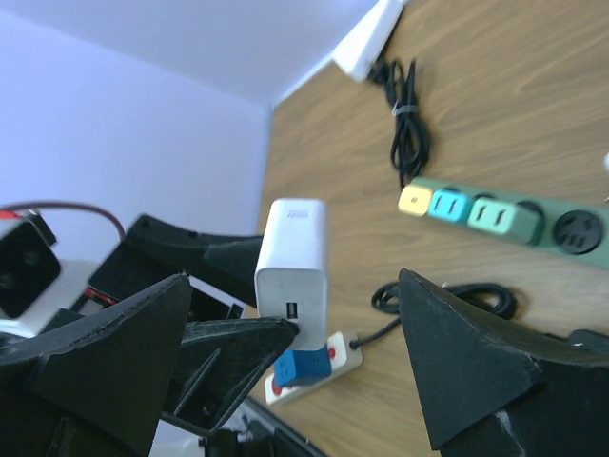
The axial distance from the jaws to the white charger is 7 mm.
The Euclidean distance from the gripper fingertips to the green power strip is 263 mm.
